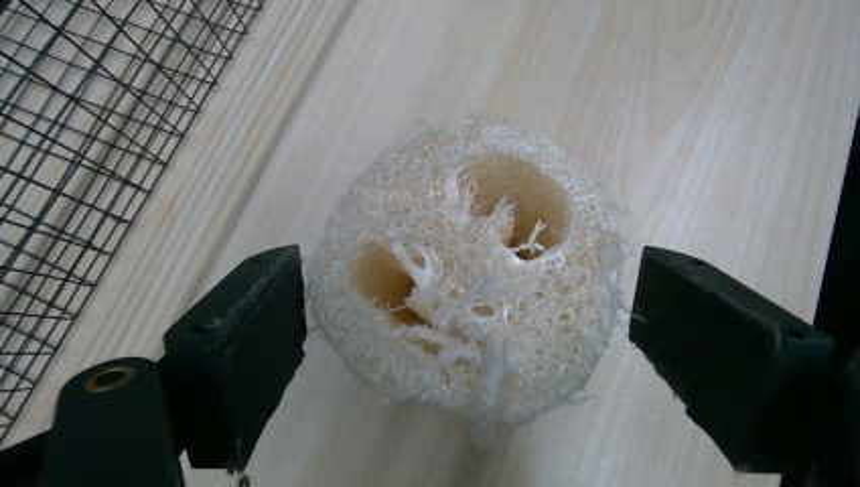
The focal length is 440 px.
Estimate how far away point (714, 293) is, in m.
0.075
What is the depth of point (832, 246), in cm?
15.9
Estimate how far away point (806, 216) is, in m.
0.162
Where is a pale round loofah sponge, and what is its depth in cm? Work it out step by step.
Pixel: (467, 264)
Endpoints: (339, 203), (607, 337)
Size in the image = √((607 − 339)² + (337 − 203)²) = 300 px
True size ≈ 5.9 cm
Depth = focal length × true size ÷ size in the image = 440 × 5.9 ÷ 300 = 8.7 cm
